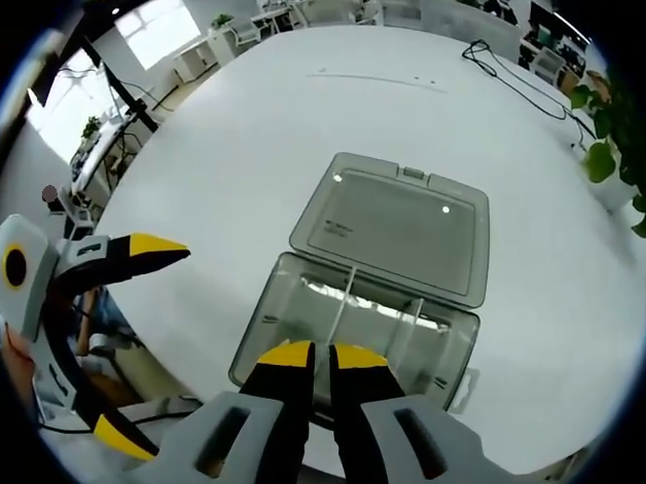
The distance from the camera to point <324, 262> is 16.1 centimeters.
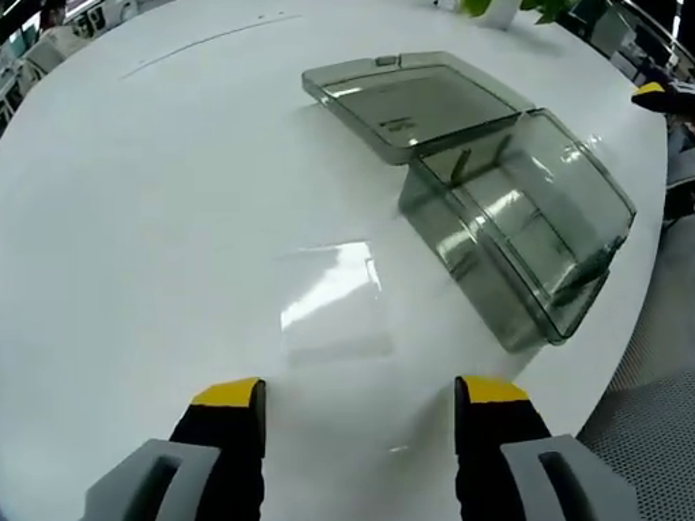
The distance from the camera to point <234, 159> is 17.6 centimeters.
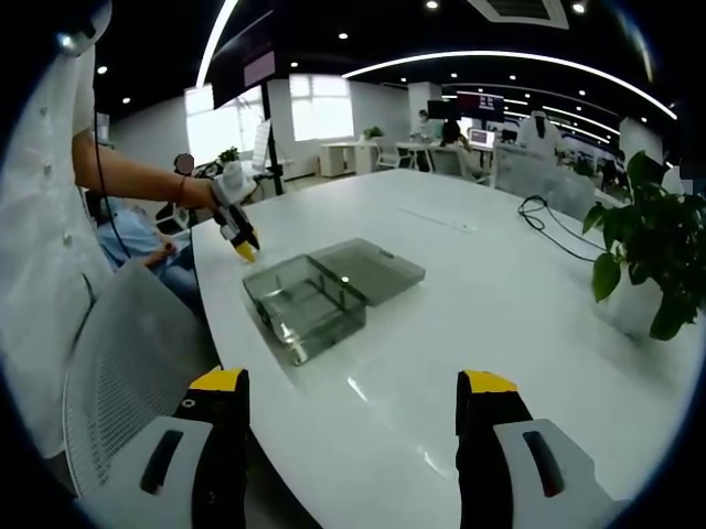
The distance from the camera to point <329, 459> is 15.8 centimeters.
